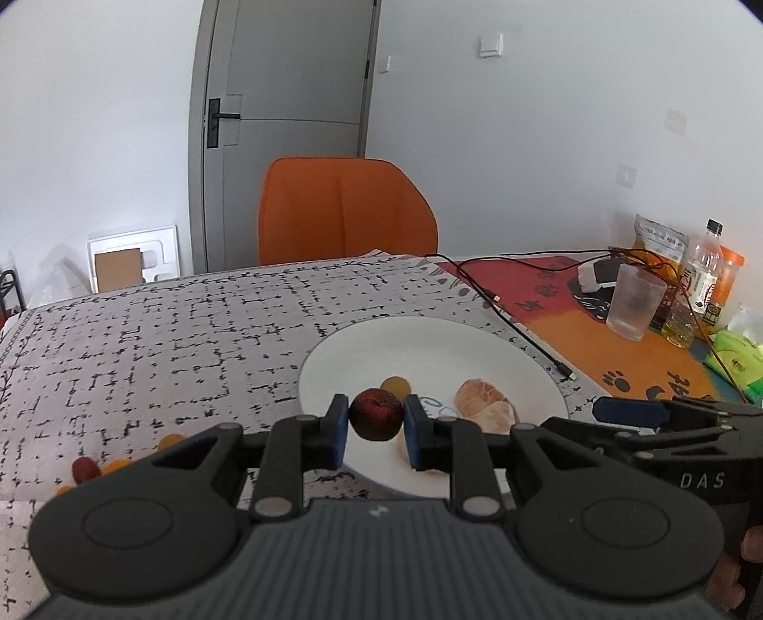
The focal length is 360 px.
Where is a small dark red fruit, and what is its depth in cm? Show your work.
Position in the image: (375, 409)
Opposite edges: (376, 388), (376, 440)
Size in pixels = 440 − 388 = 52 px
Actual size ≈ 2.1 cm
Distance from the camera = focal length × actual size ÷ size in pixels = 360 × 2.1 ÷ 52 = 14.5 cm
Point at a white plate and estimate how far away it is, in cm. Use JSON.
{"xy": [435, 354], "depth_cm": 32.9}
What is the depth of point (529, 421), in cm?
25.4
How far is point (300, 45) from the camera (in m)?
1.278
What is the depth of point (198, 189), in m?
1.392
